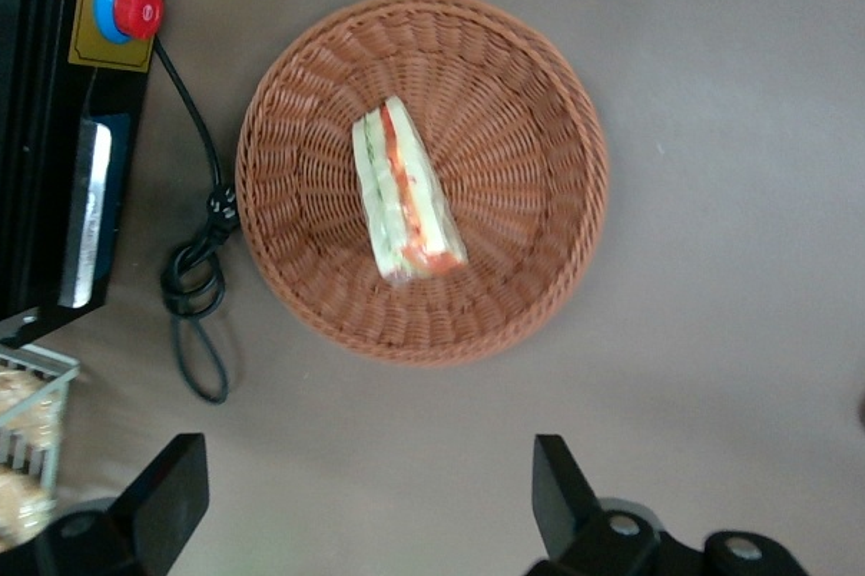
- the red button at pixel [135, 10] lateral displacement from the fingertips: Left by 19 centimeters.
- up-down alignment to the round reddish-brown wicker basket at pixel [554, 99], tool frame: Up by 13 centimeters.
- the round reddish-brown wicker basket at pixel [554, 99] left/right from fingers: Right by 12 centimeters.
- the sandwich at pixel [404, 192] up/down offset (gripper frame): Up by 6 centimeters.
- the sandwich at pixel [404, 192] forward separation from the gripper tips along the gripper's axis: 24 centimeters.
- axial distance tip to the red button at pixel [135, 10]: 27 centimeters.
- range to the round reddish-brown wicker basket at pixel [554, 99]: 41 centimeters.
